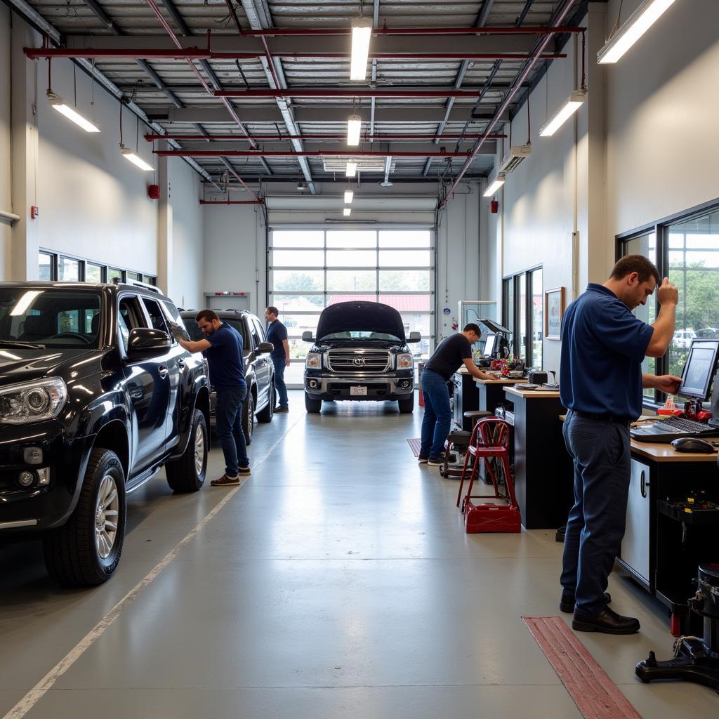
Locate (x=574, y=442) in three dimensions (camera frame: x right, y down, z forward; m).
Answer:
(1.05, 0.40, 3.49)

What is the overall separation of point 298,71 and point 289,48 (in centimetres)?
185

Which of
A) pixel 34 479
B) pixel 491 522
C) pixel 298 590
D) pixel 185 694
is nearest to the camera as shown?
pixel 185 694

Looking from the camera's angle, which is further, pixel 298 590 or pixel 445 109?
pixel 445 109

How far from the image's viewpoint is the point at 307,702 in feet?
9.24

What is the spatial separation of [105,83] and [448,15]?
614 cm

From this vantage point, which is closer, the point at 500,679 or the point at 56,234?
the point at 500,679

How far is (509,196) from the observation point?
15.0 m

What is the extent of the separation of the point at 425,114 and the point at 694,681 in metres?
12.4

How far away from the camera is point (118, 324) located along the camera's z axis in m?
4.58

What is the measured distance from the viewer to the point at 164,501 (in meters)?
6.32

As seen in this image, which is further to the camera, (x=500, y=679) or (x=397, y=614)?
(x=397, y=614)

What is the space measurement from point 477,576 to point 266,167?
15954 mm

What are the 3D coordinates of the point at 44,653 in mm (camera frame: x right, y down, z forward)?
(-1437, 1341, 3248)

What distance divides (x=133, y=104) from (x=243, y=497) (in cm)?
986

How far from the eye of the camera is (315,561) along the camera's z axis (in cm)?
463

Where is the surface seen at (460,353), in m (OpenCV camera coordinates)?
(1.07, -0.06, 7.53)

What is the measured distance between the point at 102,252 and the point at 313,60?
16.3ft

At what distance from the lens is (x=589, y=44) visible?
9.16m

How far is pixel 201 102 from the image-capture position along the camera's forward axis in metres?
13.6

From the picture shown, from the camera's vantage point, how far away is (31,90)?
380 inches

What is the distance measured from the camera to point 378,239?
20.1 meters

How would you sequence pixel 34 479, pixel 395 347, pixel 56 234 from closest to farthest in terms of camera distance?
pixel 34 479 → pixel 56 234 → pixel 395 347
